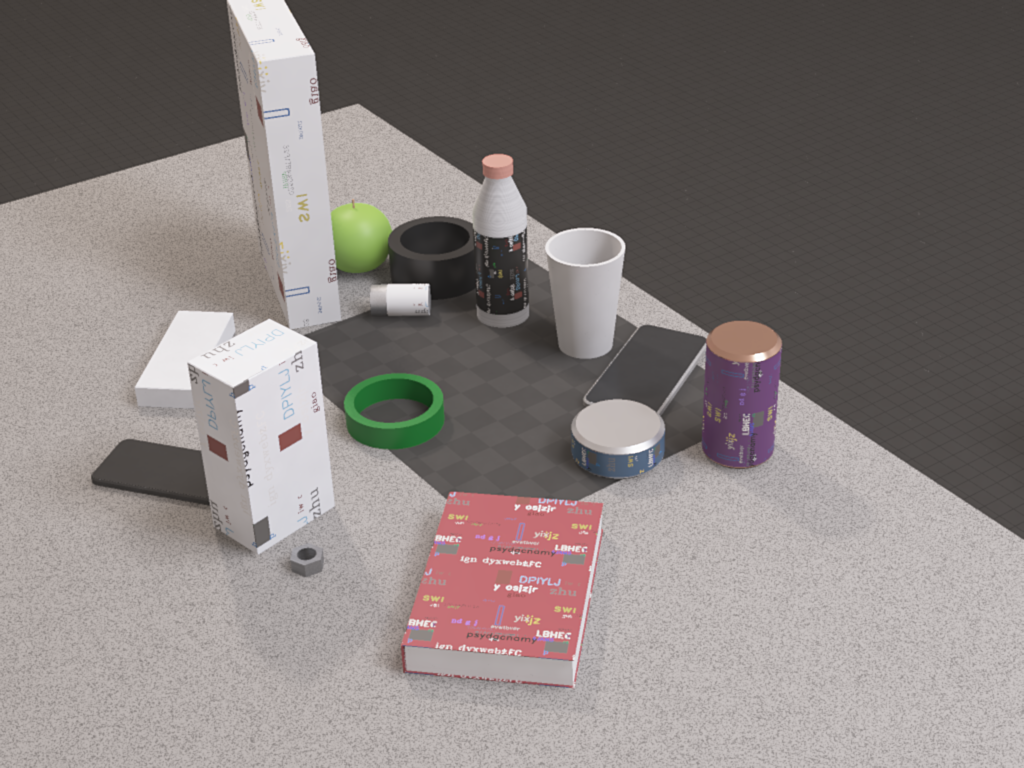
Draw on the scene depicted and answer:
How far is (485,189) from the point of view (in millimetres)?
1620

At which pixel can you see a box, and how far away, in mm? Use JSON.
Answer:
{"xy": [262, 434], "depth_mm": 1336}

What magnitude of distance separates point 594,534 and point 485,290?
1.315 ft

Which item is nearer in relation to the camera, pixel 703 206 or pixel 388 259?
pixel 388 259

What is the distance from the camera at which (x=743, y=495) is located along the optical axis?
1437mm

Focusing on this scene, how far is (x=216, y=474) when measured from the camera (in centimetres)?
137.5

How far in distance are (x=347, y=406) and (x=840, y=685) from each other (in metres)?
0.543

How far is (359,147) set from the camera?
2069mm

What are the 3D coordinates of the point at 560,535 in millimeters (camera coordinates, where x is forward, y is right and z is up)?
(1350, 40, -126)

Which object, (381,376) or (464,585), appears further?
(381,376)

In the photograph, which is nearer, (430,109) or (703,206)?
(703,206)

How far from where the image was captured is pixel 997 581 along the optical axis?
4.365 ft

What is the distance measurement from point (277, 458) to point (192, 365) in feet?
0.353

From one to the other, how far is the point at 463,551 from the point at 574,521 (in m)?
0.100

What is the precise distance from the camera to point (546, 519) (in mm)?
1369

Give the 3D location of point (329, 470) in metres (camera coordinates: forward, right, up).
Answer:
(1.417, -0.160, -0.076)

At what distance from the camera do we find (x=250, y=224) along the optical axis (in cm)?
189.9

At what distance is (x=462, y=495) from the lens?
1400 millimetres

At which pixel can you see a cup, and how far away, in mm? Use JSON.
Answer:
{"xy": [585, 289], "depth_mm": 1578}
